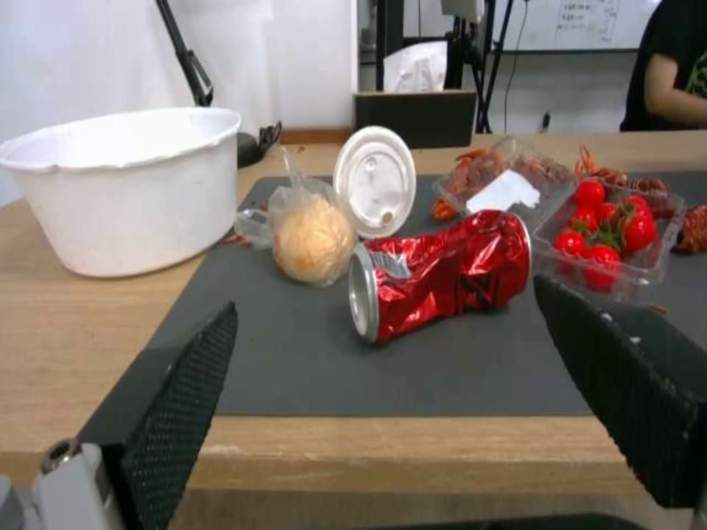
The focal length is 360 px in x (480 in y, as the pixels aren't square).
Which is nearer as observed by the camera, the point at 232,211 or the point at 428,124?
the point at 232,211

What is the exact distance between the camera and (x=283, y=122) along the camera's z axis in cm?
74.1

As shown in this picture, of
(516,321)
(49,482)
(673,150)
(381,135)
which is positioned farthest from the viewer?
(673,150)

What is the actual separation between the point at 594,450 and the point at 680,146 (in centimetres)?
73.2

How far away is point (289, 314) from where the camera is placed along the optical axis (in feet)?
0.984

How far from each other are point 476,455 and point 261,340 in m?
0.163

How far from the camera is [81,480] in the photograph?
0.211 feet

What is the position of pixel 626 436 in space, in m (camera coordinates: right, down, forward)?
(0.063, 0.028, 0.081)

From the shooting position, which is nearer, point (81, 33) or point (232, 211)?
point (232, 211)

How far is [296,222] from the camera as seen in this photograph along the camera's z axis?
33.0 centimetres

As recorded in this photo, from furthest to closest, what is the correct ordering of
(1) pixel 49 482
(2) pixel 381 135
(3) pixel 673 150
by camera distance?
(3) pixel 673 150 > (2) pixel 381 135 > (1) pixel 49 482

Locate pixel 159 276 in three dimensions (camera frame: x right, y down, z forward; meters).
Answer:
(-0.191, 0.004, 0.358)

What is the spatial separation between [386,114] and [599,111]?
2647mm

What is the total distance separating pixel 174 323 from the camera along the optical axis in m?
0.299

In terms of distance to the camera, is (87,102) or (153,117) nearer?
(153,117)

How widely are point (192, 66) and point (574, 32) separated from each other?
2457mm

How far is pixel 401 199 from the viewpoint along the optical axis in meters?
0.381

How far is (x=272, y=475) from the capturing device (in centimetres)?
20.5

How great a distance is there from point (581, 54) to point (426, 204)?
2625mm

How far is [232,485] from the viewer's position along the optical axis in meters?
0.209

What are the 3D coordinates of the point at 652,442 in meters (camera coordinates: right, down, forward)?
(0.062, 0.026, 0.074)

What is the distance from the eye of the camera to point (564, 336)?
10.3cm

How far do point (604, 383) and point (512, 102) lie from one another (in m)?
2.851
